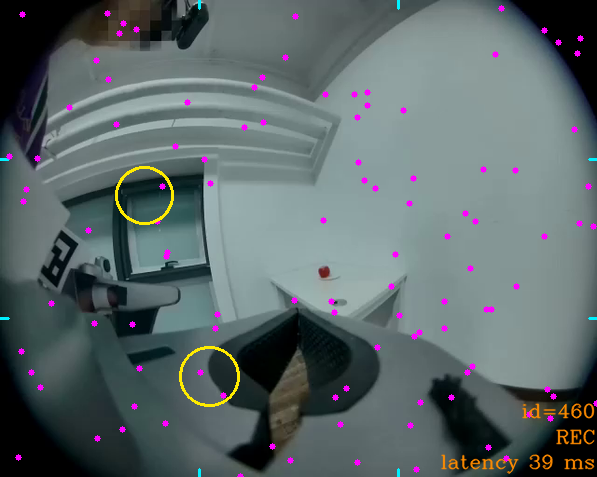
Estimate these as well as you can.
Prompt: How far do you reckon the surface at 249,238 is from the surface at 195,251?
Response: 56.8 centimetres

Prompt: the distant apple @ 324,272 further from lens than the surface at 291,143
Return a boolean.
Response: False

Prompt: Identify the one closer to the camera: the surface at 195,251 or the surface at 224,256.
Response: The surface at 224,256

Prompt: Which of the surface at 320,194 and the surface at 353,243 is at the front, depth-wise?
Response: The surface at 353,243

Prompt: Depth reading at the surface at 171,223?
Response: 100.3 centimetres

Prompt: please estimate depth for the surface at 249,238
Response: 107.2 centimetres

